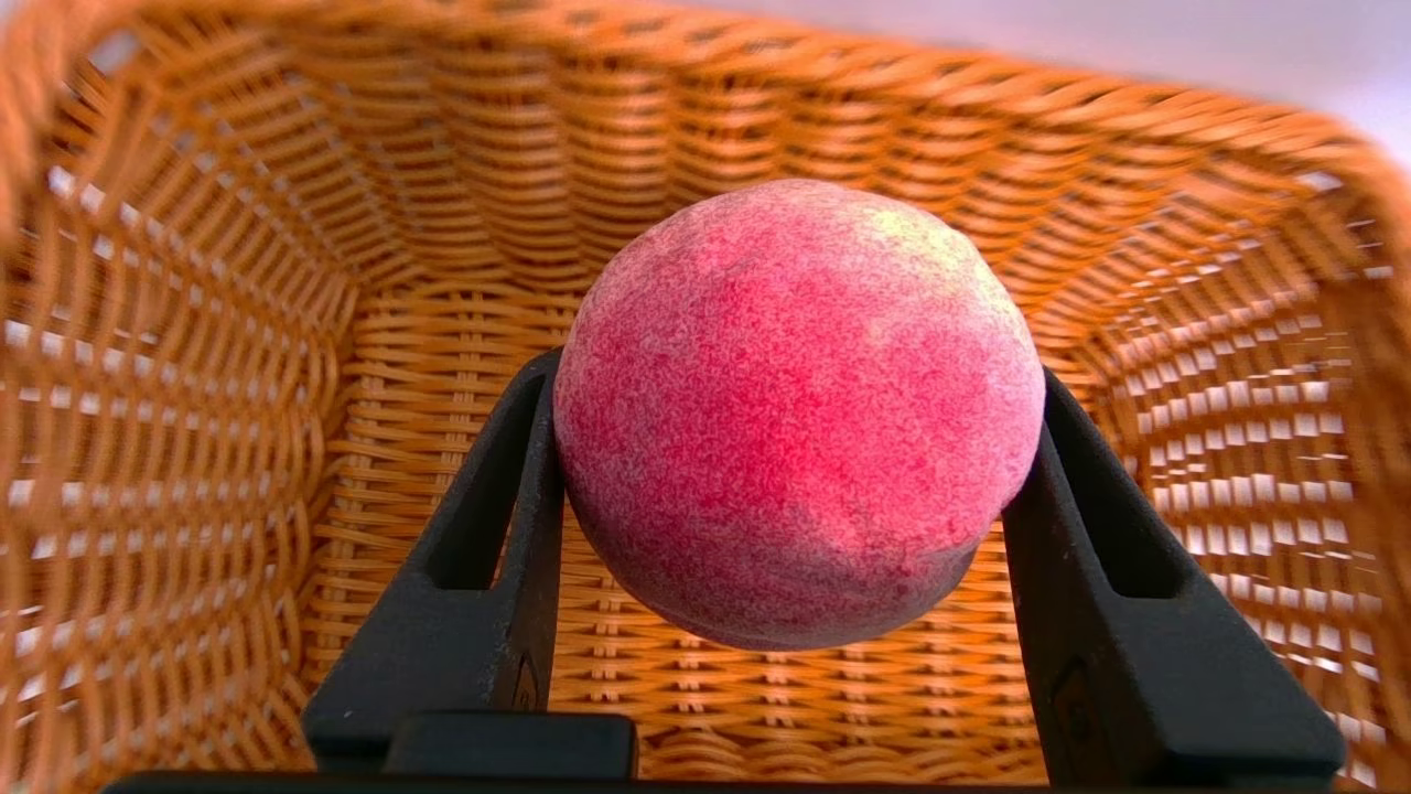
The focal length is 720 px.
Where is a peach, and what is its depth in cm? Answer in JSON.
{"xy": [800, 384], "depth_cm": 8.5}
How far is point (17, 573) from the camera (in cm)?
11.9
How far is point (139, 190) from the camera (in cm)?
13.7
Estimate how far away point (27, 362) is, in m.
0.120
